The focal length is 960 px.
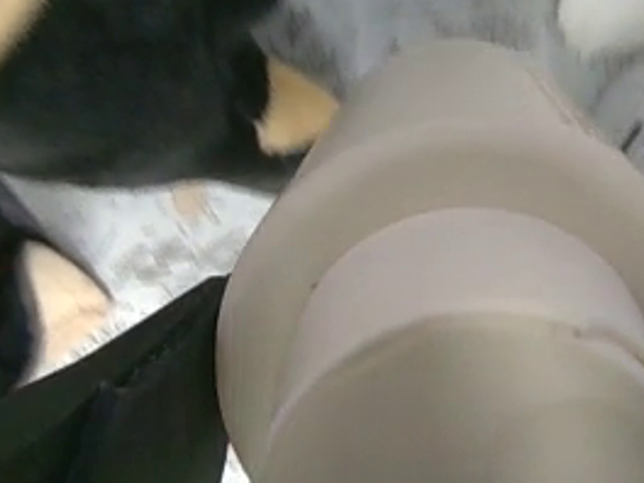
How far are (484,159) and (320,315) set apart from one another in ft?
0.096

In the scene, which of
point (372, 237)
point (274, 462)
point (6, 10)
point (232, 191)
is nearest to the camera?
point (274, 462)

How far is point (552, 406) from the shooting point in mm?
91

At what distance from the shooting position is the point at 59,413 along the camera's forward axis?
94mm

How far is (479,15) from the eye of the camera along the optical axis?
42.1 centimetres

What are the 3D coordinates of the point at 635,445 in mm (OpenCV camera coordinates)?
(30, 20, 91)

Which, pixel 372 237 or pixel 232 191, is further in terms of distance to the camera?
pixel 232 191

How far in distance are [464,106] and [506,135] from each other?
12 mm

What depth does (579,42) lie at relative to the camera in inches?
15.62

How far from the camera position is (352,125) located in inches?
5.78

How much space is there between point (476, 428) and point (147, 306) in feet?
1.235

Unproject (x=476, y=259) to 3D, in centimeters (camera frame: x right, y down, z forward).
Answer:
(1.7, 0.2, 10.4)

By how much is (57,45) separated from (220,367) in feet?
0.597

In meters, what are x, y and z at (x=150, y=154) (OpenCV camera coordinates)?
(-0.056, -0.029, 0.327)

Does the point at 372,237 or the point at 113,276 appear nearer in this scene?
the point at 372,237

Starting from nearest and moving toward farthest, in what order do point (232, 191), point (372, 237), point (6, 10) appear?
point (372, 237)
point (6, 10)
point (232, 191)

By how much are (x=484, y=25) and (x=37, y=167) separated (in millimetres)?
206

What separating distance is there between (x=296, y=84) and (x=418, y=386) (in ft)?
0.976

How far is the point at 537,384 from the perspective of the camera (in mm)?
92

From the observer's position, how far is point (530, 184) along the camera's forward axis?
4.60 inches

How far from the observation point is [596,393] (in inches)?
3.58

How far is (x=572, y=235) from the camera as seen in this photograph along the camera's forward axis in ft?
0.379
